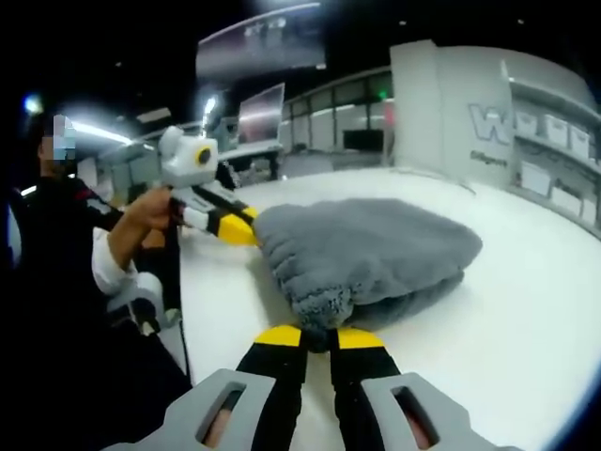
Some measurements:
Depth of point 156,190 from the viewer? Report lengths in centimeters. Leave out the unit.
=> 21
Hey, which is nearer the camera, point 312,242 or point 239,188?
=> point 312,242
Depth estimate for point 406,311, please. Report lengths in centimeters. Leave out the unit.
=> 15
